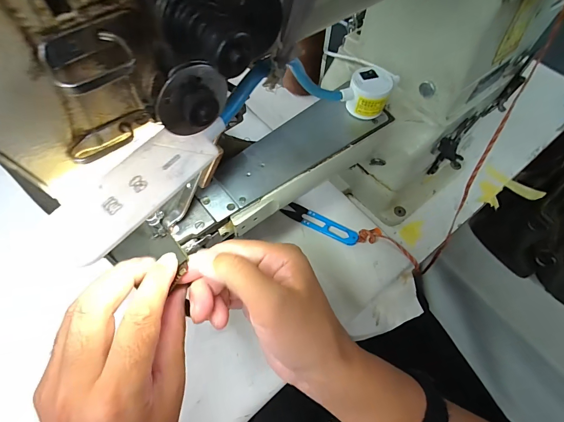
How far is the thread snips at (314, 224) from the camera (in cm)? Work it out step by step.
Opposite edges: (284, 207), (358, 242)
Actual size ≈ 9.9 cm
Size in pixels = √((358 - 284)² + (242 - 207)²) = 82 px
Focal length ≈ 320 px
Distance = focal length × actual size / size in pixels = 320 × 9.9 / 82 = 38.6 cm
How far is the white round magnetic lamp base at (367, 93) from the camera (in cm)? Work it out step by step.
Opposite edges: (340, 90), (391, 90)
Actual size ≈ 4.7 cm
Size in pixels = 391 - 340 = 51 px
Distance = focal length × actual size / size in pixels = 320 × 4.7 / 51 = 29.5 cm
